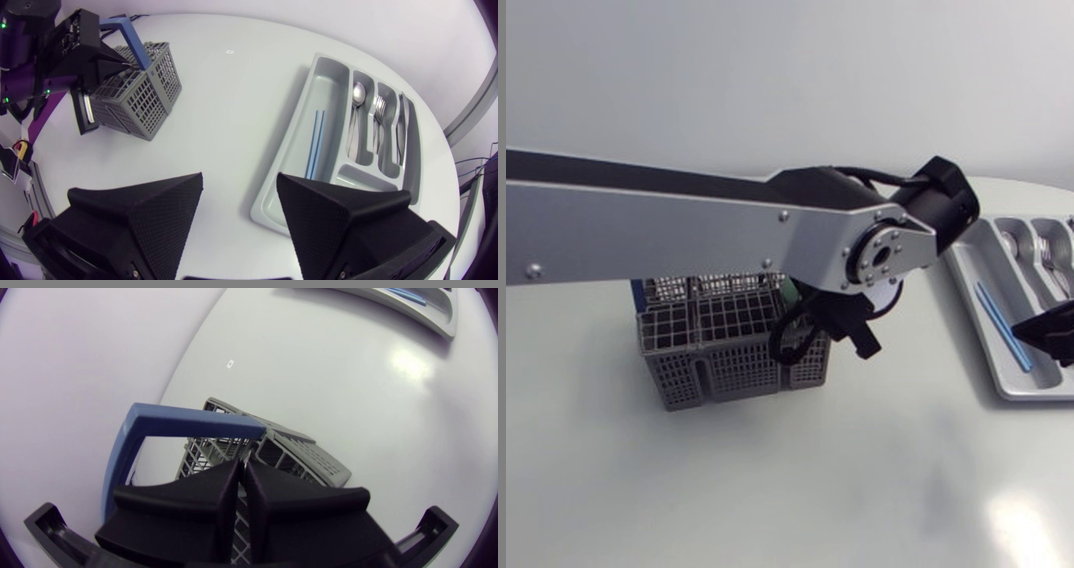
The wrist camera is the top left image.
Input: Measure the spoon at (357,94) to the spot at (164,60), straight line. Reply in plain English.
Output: I get 0.395 meters.
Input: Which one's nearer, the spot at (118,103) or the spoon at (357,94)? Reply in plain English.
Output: The spot at (118,103), I think.
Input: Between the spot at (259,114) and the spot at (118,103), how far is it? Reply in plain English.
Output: I get 0.238 meters.
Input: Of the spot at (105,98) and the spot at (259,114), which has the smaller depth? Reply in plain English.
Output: The spot at (105,98) is in front.
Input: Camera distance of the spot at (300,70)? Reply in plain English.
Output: That's 0.394 meters.
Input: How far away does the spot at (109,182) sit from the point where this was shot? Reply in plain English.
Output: The depth is 0.255 meters.
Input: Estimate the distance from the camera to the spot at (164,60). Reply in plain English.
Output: About 0.273 meters from the camera.
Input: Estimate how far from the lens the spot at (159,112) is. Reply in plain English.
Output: Around 0.300 meters.
